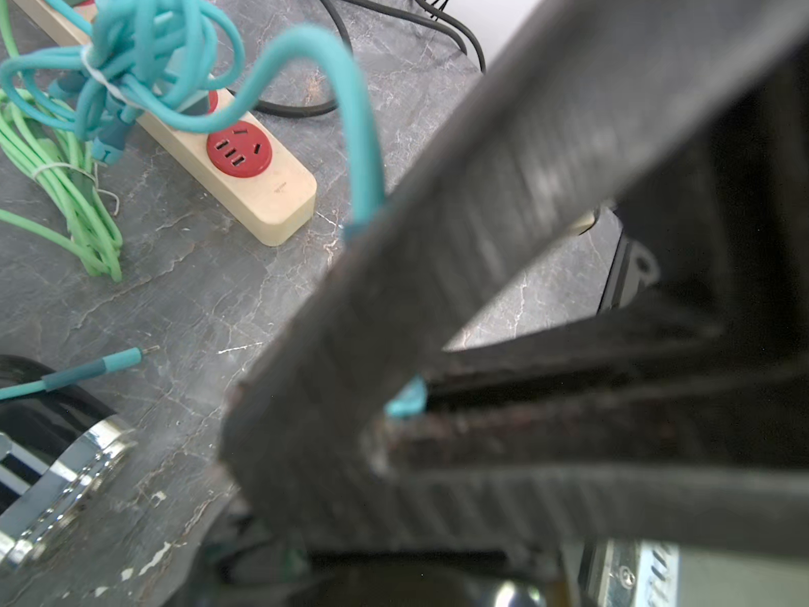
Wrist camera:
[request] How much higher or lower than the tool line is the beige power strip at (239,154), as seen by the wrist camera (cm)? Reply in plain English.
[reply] In the eye-in-hand camera, the up/down gap between the gripper's aim and the beige power strip at (239,154) is 7.0 cm up.
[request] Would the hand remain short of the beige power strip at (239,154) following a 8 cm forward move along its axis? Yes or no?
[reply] Yes.
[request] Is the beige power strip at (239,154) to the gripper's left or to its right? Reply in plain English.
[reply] To center on the beige power strip at (239,154), the arm must translate left.
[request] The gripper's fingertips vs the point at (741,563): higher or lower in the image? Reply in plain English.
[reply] In the image, the gripper's fingertips appear higher than the point at (741,563).
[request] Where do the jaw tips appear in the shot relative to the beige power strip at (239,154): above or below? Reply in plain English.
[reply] The jaw tips appear below the beige power strip at (239,154) in the shot.
